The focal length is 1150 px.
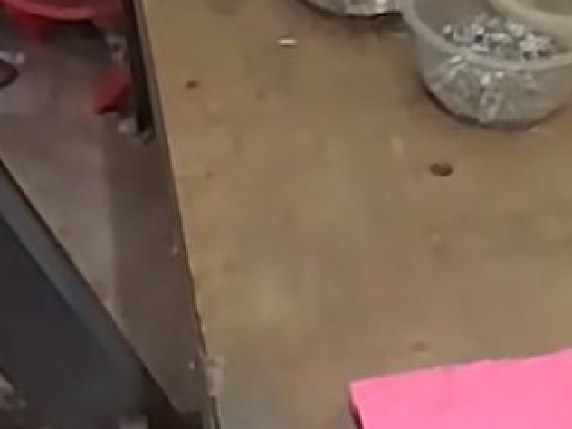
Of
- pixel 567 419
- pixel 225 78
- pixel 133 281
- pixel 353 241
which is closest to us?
pixel 567 419

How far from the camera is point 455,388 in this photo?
485mm

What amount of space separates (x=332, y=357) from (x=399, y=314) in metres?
0.04

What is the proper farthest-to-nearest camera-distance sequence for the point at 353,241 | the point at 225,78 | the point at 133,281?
the point at 133,281
the point at 225,78
the point at 353,241

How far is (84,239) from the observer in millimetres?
1509

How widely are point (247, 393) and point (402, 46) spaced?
24.0cm

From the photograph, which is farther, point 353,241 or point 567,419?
point 353,241

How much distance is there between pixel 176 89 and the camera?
0.64 m

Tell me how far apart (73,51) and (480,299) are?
127.6cm

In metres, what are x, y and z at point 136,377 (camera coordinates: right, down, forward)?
(-0.136, 0.149, 1.073)

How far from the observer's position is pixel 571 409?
1.583ft

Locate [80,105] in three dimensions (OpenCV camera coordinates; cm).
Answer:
(-28.3, -15.1, 163.8)

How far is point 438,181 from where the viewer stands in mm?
591

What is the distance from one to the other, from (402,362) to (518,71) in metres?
0.18

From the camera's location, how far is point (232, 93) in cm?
62.5

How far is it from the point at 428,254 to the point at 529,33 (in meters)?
0.17

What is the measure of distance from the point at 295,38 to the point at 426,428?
10.78 inches

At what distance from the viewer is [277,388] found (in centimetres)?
50.8

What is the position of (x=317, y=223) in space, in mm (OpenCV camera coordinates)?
(16, 5, 569)

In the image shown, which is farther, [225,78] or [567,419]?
[225,78]

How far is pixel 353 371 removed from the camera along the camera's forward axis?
1.665ft

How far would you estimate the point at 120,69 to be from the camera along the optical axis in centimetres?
169.5
